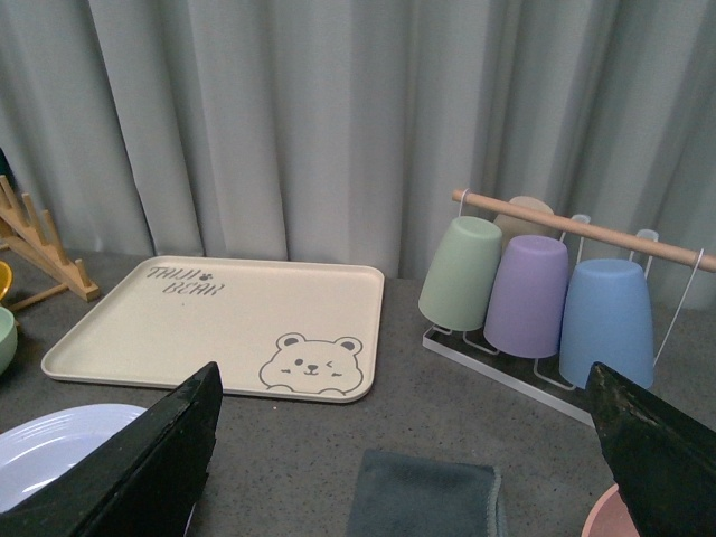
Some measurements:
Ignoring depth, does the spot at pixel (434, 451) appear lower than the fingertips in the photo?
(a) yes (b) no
a
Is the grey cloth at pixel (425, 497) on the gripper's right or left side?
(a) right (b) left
a
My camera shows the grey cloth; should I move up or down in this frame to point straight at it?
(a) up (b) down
b
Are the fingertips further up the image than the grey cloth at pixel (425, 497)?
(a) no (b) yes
b
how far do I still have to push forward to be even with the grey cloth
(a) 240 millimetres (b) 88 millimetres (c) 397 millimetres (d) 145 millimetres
d
